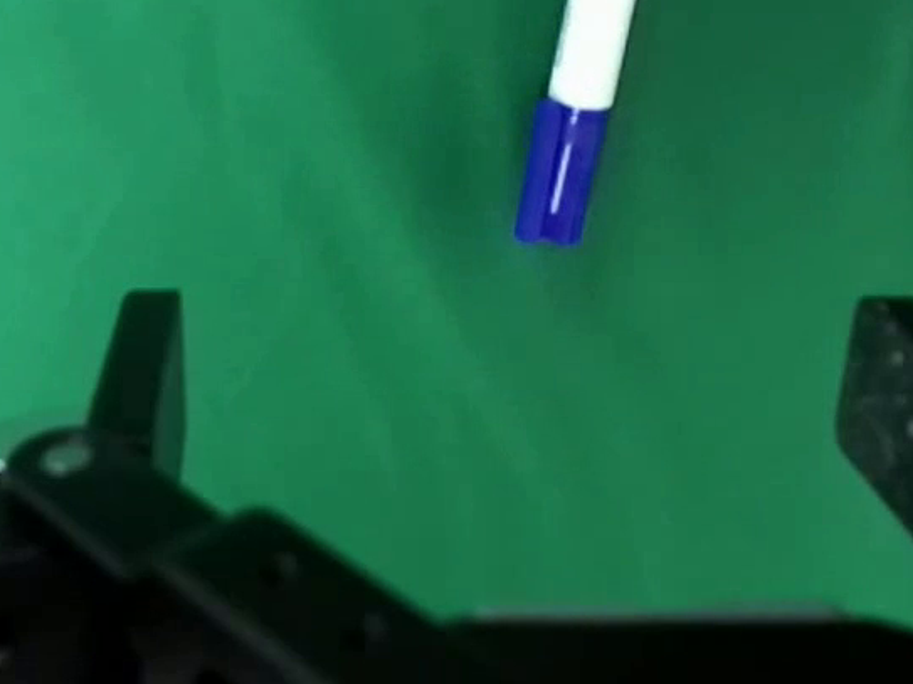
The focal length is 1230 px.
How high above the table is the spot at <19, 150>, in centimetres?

0.0 cm

